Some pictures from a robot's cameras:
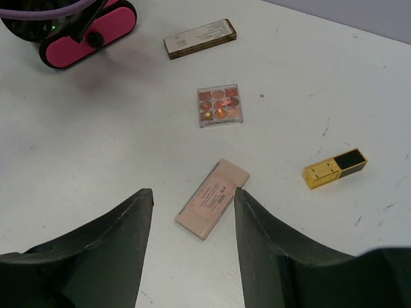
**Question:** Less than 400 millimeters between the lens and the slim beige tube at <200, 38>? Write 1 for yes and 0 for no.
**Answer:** 0

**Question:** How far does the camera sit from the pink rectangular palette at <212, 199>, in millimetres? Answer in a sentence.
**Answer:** In camera coordinates, the pink rectangular palette at <212, 199> has a depth of 376 millimeters.

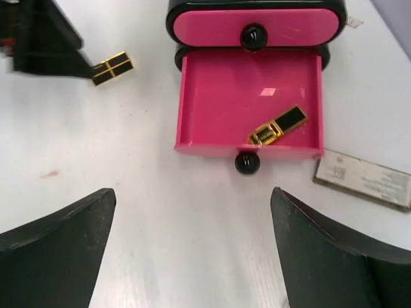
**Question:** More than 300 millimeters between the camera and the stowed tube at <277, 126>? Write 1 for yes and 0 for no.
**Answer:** 1

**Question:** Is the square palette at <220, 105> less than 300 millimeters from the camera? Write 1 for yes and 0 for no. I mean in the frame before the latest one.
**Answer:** 0

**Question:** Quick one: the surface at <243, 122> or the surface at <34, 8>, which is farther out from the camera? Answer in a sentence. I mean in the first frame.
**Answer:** Between the surface at <34, 8> and the surface at <243, 122>, the greater distance from the camera belongs to the surface at <243, 122>.

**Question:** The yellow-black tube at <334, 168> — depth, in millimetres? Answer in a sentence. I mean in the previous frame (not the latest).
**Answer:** The yellow-black tube at <334, 168> lies at roughly 364 millimeters from the camera.

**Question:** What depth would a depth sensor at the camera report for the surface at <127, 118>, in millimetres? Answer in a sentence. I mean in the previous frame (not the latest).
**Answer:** Measured from the camera, the surface at <127, 118> is 482 millimeters away.

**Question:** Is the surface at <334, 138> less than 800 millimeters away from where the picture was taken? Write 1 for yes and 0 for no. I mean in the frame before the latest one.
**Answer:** 1

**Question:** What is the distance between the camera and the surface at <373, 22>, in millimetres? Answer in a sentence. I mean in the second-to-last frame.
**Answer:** Measured from the camera, the surface at <373, 22> is 502 millimeters away.

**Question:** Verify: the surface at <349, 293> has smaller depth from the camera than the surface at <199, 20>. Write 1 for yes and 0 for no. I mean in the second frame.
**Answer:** 1

